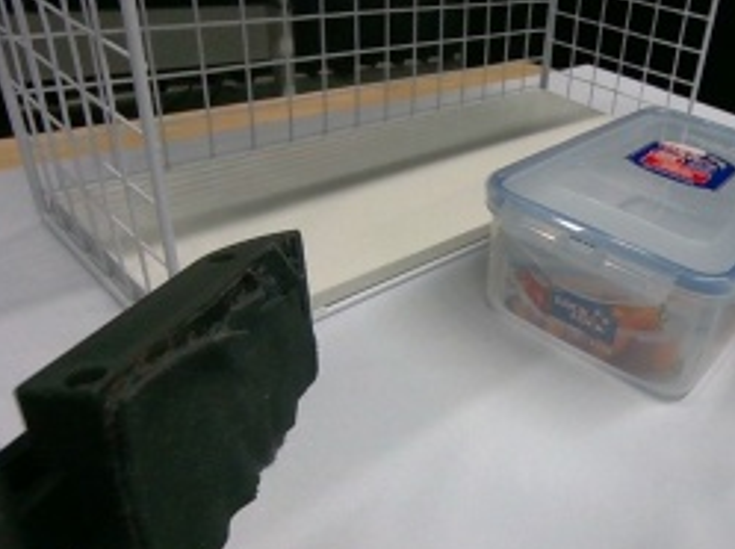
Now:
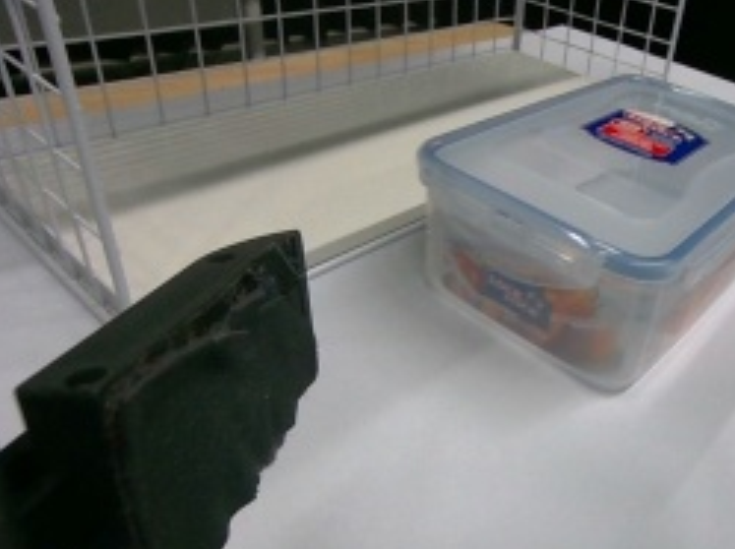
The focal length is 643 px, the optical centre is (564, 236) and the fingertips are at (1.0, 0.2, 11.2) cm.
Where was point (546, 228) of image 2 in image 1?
[619, 251]
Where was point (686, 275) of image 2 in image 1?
out of view
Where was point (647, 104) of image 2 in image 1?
[675, 135]
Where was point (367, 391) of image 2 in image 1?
[430, 398]
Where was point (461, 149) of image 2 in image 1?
[524, 179]
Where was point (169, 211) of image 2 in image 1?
[221, 238]
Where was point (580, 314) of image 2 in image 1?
[646, 328]
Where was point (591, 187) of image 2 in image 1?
[648, 213]
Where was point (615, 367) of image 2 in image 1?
[675, 376]
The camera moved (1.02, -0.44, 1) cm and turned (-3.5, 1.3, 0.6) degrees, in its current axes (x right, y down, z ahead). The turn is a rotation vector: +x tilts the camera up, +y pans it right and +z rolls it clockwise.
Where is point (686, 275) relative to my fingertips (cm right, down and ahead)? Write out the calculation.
In image 1: out of view, so can't triangulate
Depth ≈ 23.8 cm
Right of the camera = (x − centre x) × depth / focal length = (686 − 564) × 23.8 / 643 = 4.5 cm
Down from the camera = (y − centre y) × depth / focal length = (275 − 236) × 23.8 / 643 = 1.4 cm
From the fingertips = (right, down, depth) − fingertips = (4.5, 1.4, 23.8) − (1.0, 0.2, 11.2) = (3.5, 1.2, 12.6) cm
Would the fingertips close on that exact spot? no
